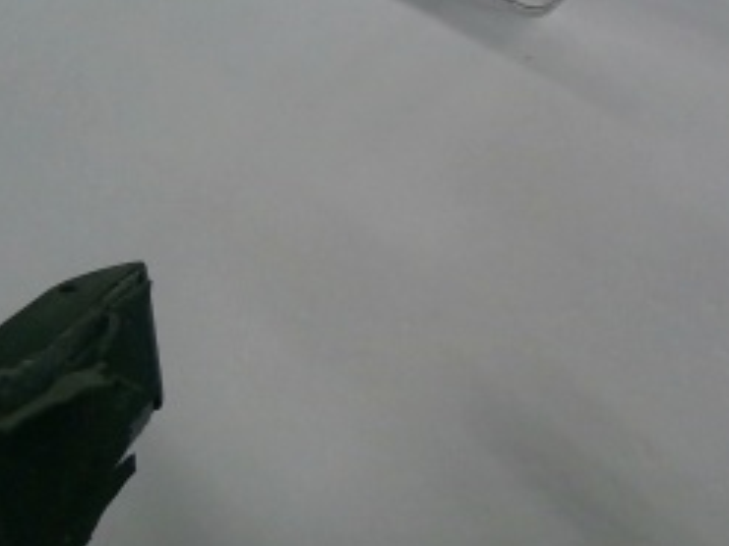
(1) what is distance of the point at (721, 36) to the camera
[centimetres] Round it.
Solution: It's roughly 20 cm from the lens.
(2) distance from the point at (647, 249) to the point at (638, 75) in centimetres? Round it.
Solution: About 6 cm, straight-line.
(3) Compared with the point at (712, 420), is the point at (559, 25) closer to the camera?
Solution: No.
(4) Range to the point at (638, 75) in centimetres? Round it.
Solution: Roughly 20 cm.
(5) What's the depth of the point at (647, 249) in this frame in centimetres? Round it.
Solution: I'd estimate 17 cm.
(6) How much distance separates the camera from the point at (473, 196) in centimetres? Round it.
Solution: 19 cm, roughly.
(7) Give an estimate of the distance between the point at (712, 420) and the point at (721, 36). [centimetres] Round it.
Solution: They're about 13 cm apart.
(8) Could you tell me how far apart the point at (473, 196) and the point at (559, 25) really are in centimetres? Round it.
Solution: Somewhere around 8 cm.
